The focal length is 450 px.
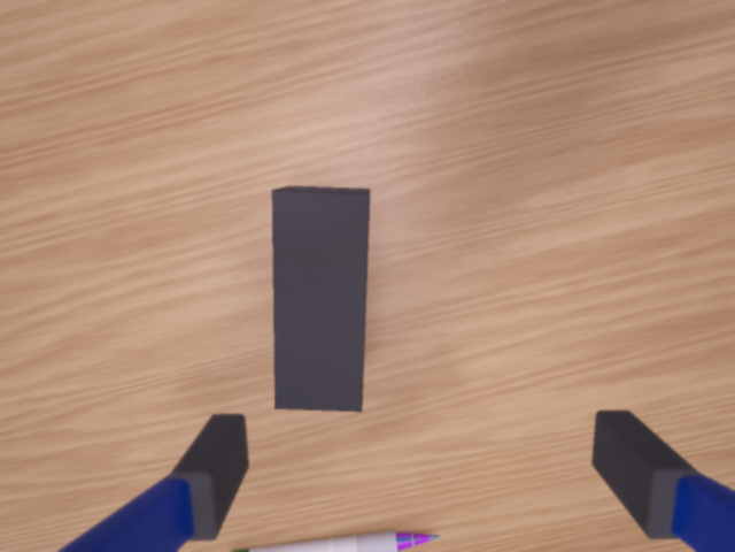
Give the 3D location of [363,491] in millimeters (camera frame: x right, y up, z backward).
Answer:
(-3, -135, -282)

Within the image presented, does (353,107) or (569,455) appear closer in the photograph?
(353,107)

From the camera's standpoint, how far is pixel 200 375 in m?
0.263

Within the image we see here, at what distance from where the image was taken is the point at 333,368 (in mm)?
213

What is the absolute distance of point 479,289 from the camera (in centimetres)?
25.1

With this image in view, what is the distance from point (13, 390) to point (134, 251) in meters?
0.117

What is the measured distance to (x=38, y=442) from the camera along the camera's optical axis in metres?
0.274

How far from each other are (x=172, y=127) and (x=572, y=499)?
31.9 cm

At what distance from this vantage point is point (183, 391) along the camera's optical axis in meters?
0.266

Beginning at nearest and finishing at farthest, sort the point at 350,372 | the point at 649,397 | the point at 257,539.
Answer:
the point at 350,372 → the point at 649,397 → the point at 257,539

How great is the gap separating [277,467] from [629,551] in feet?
0.767

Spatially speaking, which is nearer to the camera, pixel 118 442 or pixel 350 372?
pixel 350 372

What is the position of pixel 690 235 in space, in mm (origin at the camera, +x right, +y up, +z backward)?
(175, 22, -244)

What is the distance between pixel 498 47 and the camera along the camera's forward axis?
0.222 meters

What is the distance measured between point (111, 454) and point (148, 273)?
119 mm

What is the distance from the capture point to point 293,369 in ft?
0.701

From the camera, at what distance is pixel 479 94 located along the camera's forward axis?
227 mm
